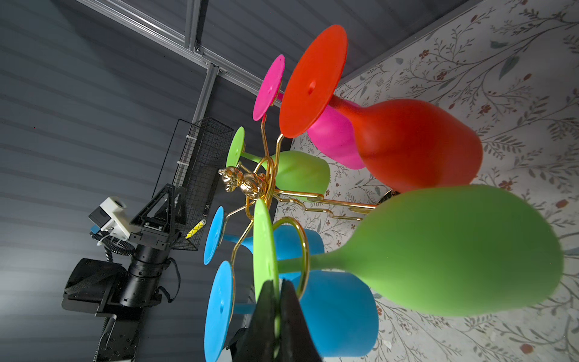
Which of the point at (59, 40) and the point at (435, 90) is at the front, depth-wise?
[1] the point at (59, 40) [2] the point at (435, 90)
[2]
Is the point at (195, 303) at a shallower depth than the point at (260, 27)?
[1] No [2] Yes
[1]
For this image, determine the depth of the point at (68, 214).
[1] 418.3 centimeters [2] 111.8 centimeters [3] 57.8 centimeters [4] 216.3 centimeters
[3]
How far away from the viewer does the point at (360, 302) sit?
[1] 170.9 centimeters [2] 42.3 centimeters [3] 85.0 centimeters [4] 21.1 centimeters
[4]
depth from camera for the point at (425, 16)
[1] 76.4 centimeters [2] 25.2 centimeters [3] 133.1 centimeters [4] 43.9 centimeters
[4]
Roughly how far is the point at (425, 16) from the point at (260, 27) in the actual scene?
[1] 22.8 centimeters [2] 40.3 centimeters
[2]
